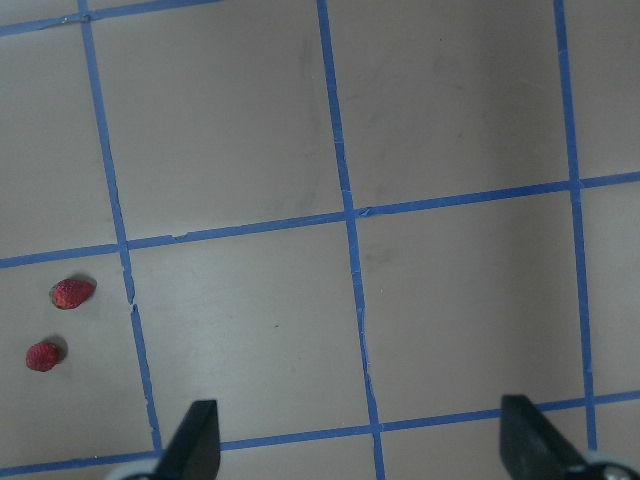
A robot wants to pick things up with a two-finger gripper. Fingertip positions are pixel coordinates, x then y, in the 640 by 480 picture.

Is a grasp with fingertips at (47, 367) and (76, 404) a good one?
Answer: No

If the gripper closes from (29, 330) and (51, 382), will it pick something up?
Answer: Yes

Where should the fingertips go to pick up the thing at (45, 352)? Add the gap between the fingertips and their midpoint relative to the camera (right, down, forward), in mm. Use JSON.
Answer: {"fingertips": [[34, 334], [61, 374]], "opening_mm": 51, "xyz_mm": [-296, 122, 501]}

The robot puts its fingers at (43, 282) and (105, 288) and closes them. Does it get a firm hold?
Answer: Yes

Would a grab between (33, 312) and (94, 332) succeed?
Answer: No

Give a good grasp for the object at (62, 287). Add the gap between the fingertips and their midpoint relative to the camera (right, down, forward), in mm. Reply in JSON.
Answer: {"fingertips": [[63, 269], [84, 314]], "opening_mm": 52, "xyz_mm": [-263, 54, 493]}

